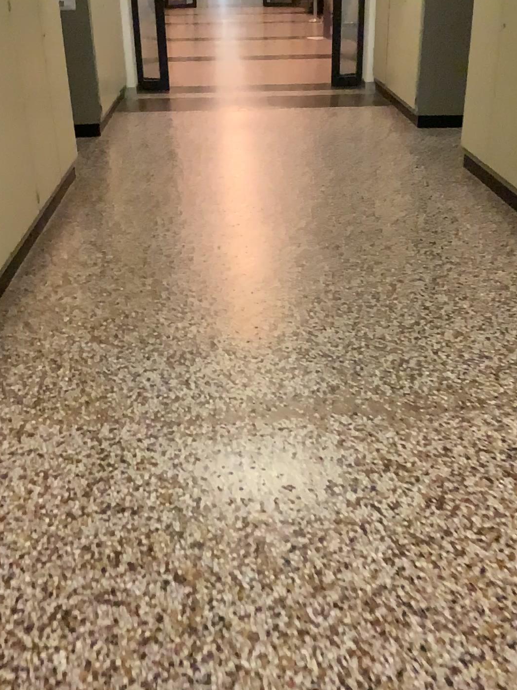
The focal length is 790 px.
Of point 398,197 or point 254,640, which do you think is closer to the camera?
point 254,640

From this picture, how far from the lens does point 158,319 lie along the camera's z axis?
3.26 metres

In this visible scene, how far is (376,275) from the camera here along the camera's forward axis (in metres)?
3.64

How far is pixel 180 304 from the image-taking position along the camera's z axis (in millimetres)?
3390

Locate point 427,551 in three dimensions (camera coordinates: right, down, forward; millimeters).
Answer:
(426, 521, 1976)

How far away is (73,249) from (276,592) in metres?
2.61

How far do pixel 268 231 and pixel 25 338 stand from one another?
1.57 meters

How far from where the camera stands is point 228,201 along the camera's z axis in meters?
4.66

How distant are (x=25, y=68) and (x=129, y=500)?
248cm

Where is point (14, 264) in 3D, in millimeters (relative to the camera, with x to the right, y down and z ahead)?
(-1117, -370, 3616)

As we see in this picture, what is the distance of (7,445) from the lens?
244 cm

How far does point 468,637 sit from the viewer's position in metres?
1.73

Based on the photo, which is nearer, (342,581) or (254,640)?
(254,640)

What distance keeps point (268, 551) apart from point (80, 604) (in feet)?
1.55

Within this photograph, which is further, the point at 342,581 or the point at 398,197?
the point at 398,197

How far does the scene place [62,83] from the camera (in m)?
4.66

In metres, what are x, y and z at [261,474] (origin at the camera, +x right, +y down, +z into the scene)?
(0.01, 0.38, 2.29)

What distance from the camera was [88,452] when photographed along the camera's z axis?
2.40m

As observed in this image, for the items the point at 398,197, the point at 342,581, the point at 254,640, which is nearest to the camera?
the point at 254,640

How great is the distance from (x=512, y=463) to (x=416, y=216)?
92.4 inches

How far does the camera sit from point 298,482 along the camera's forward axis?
2.26 m

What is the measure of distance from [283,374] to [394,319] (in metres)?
0.64

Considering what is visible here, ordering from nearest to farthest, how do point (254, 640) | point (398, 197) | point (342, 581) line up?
point (254, 640) → point (342, 581) → point (398, 197)
